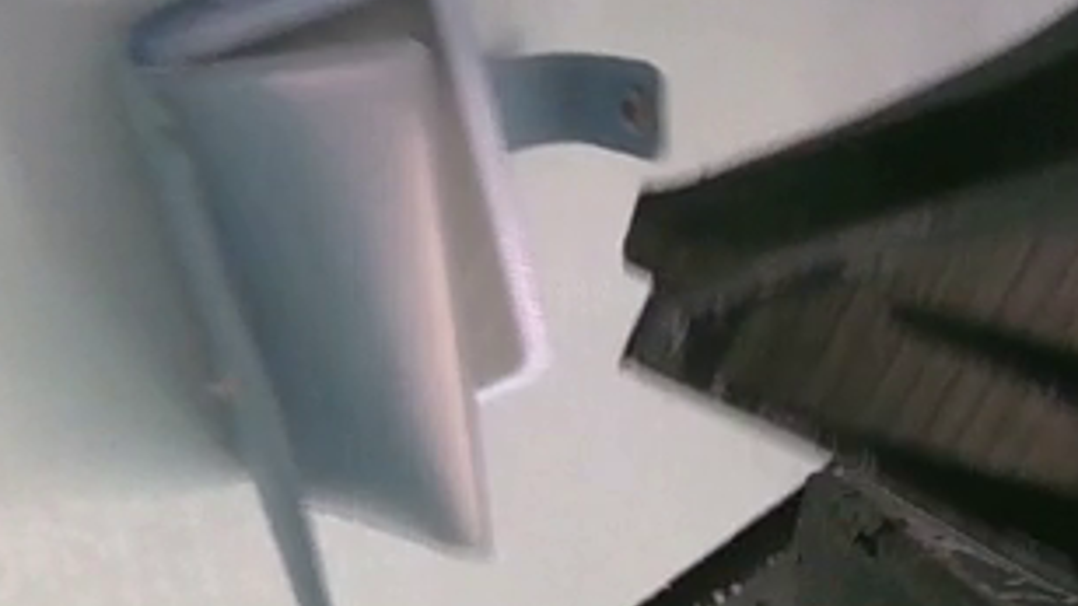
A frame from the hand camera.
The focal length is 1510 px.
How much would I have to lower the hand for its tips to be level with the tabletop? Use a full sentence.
The fingertips are 14.4 centimeters off the tabletop.

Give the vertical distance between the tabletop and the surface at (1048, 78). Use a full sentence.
Measured up from the tabletop, the surface at (1048, 78) is at 13.6 centimeters.

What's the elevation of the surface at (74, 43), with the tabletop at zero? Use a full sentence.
Relative to the tabletop, the height of the surface at (74, 43) is 0.0 centimeters.

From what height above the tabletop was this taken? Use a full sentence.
The lens's height over the tabletop is 25.3 centimeters.

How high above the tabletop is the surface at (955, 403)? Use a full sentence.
Relative to the tabletop, the height of the surface at (955, 403) is 15.0 centimeters.

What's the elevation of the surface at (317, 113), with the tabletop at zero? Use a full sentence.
The surface at (317, 113) is 2.8 centimeters above the tabletop.

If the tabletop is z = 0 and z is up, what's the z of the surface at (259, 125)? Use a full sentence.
The surface at (259, 125) is 2.2 centimeters above the tabletop.

